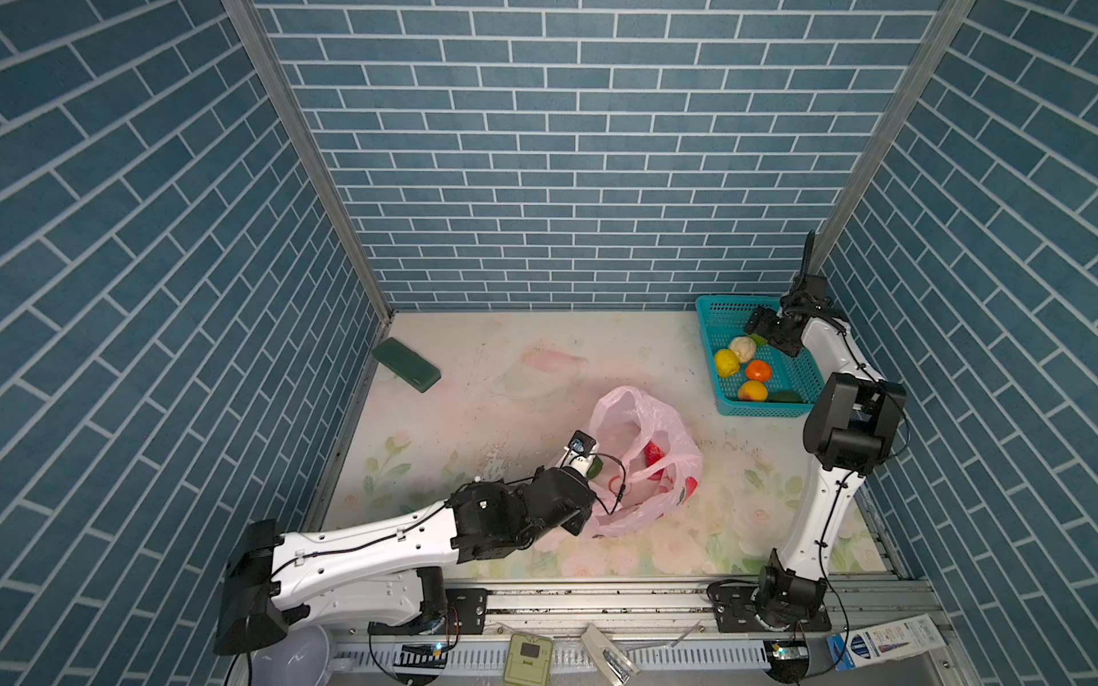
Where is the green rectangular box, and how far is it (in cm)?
(403, 363), 111.0 cm
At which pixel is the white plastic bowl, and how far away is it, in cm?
(304, 647), 70.9 cm
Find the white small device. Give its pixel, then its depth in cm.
(600, 647), 69.8 cm
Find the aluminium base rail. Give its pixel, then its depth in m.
(514, 606), 0.764 m
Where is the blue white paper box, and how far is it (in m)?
(915, 634), 0.718 m
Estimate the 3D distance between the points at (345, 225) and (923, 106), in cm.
125.4
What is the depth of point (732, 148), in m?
0.91
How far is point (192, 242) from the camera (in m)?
0.63
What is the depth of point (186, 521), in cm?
61.6
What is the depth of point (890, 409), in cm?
57.4
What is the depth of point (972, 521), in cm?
69.8
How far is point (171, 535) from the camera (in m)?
0.59
